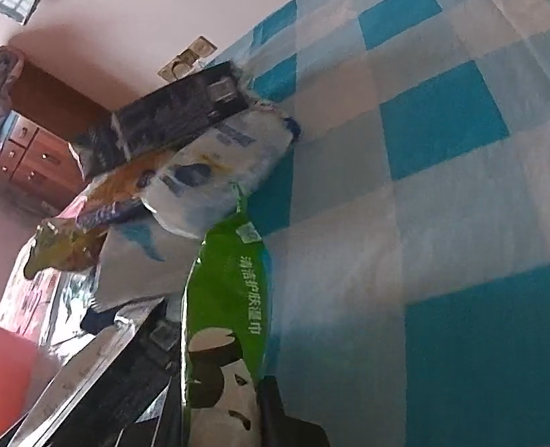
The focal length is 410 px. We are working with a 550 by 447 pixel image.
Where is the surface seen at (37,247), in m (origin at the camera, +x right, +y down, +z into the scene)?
(-0.194, 0.014, 0.299)

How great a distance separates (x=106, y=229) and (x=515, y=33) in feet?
0.94

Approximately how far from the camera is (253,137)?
0.24 meters

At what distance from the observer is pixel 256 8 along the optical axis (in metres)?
1.43

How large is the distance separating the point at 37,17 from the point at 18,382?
72.27 inches

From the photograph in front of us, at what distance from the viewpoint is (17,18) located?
1430mm

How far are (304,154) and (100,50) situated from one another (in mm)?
1857

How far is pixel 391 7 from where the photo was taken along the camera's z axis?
0.27m

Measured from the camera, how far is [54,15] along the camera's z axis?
152.0 centimetres

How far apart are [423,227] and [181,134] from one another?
167 mm

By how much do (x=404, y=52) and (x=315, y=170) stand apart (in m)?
0.10

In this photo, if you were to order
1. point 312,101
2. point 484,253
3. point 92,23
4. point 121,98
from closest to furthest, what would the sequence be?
1. point 484,253
2. point 312,101
3. point 92,23
4. point 121,98

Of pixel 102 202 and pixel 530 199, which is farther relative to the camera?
pixel 102 202

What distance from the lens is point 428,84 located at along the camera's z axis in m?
0.20

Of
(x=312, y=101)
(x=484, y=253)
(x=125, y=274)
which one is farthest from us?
(x=312, y=101)

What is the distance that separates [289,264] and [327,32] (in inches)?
8.05

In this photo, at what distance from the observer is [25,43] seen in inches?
66.14

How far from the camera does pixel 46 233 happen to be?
11.94 inches

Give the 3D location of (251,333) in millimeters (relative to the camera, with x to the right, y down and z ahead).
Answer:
(-7, 34, 123)

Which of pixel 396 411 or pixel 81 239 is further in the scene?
pixel 81 239

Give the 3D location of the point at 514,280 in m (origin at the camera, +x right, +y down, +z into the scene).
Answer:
(0.084, 0.017, 0.126)

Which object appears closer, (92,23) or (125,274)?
(125,274)

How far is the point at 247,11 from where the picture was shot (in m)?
1.45
